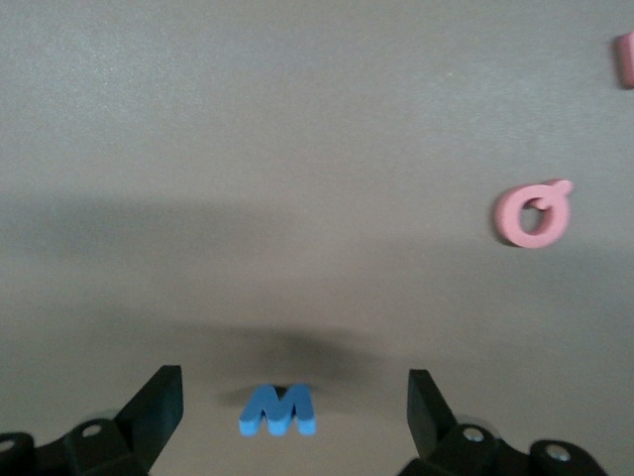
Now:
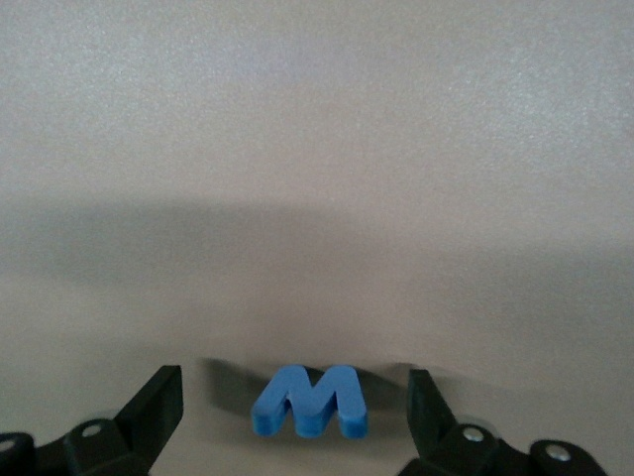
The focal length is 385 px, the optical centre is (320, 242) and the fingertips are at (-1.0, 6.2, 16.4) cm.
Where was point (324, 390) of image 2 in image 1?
[287, 403]
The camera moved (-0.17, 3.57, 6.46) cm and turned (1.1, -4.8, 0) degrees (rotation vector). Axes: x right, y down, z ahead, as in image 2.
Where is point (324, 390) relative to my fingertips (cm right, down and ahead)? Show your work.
In image 1: (287, 403)
Lens distortion: small
Corrected for the turn = (287, 403) rotated by (-1.1, 4.8, 0) degrees = (319, 411)
Shift in y = 411 − 390 = 21 px
Pixels from centre = 411 − 242 = 169 px
Depth = (focal length × move down − pixels from centre × move ahead) ÷ shift = (385 × 3.57 − 169 × 6.46) ÷ 21 = (1374.45 − 1091.74) ÷ 21 = 282.71 ÷ 21 = 13.5 cm
Right of the camera = (x − centre x) × depth ÷ focal length = (324 − 320) × 13.5 ÷ 385 = 0.1 cm
Down from the camera = (y − centre y) × depth ÷ focal length = (390 − 242) × 13.5 ÷ 385 = 5.2 cm
Offset = (right, down, depth) − fingertips = (0.1, 5.2, 13.5) − (-1.0, 6.2, 16.4) = (1.1, -1.0, -2.9) cm
Between the fingers? maybe
